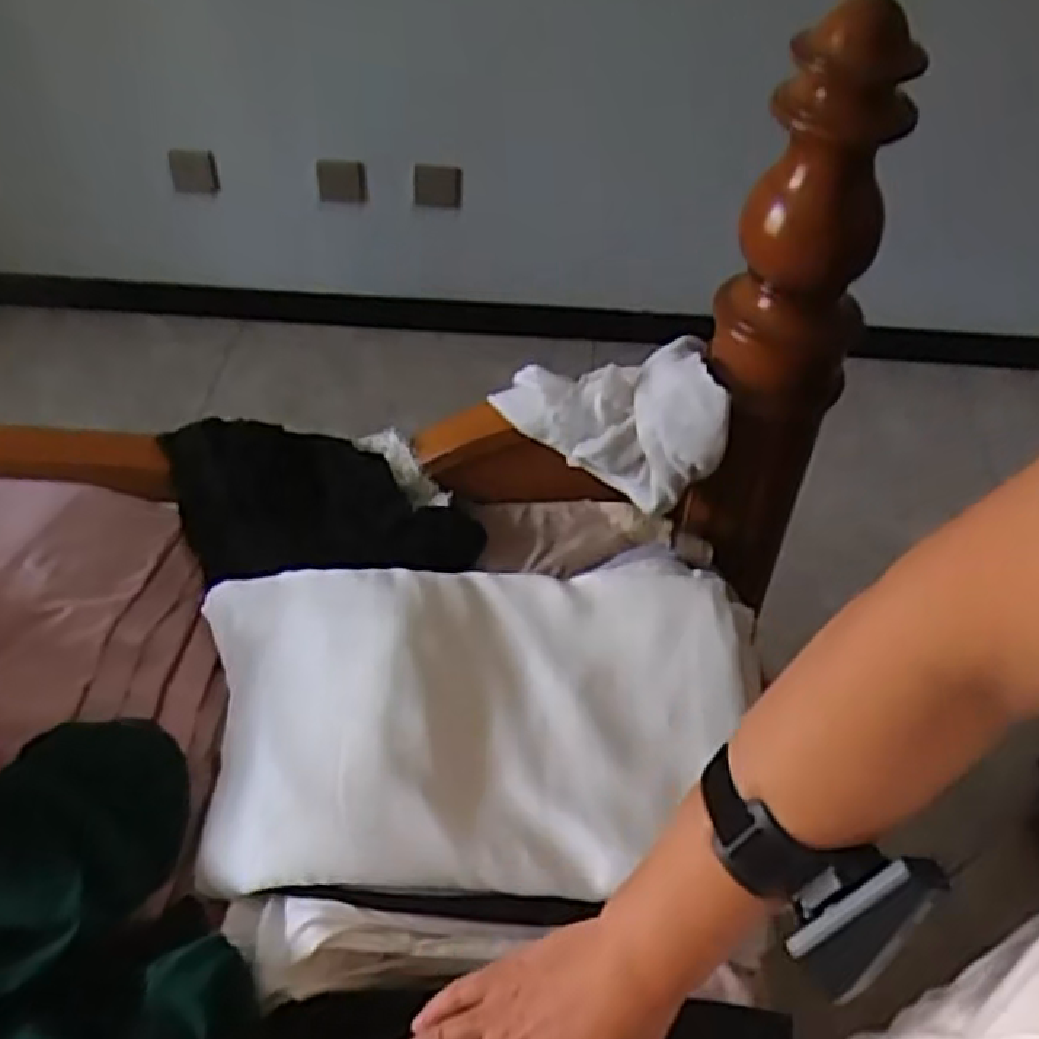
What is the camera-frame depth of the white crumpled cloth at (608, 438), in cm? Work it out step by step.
Edges: (486, 400), (730, 400)
Real size across the line of sight ≈ 21.7 cm
Size in the image = 730 - 486 = 244 px
Focal length ≈ 980 px
Distance = focal length * real size / size in the image = 980 * 21.7 / 244 = 87.2 cm
